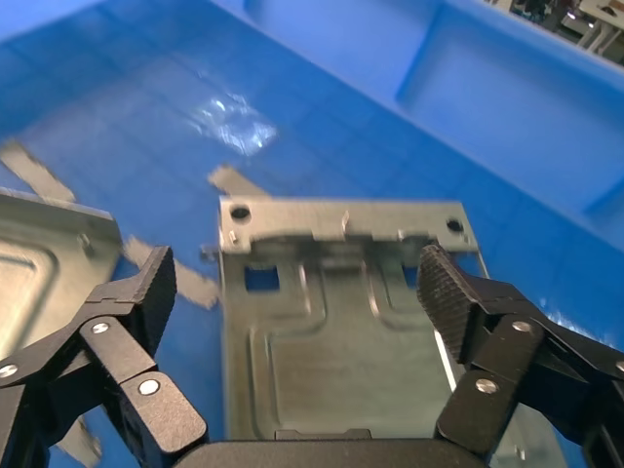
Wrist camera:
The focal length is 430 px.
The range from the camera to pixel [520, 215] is 13.7 inches.
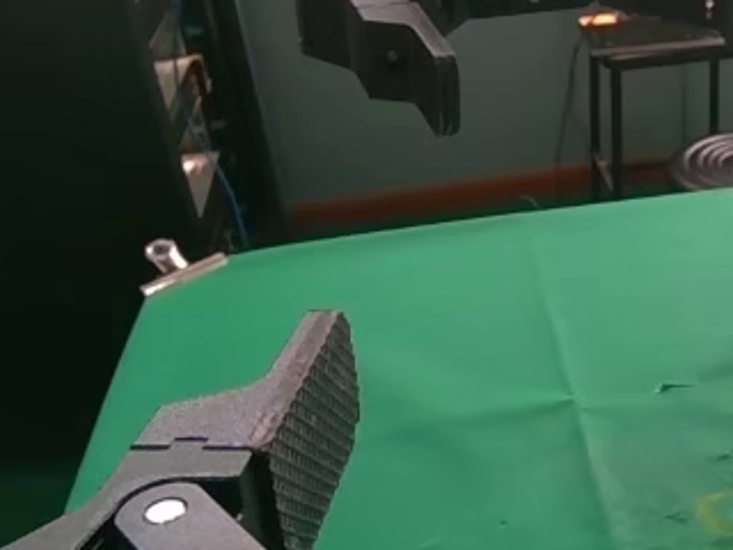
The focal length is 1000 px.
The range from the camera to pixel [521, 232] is 34.9 inches.
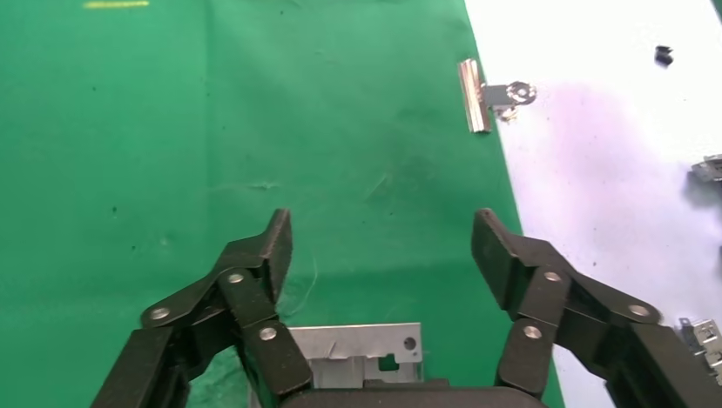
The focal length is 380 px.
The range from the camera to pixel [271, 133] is 11.8 inches.
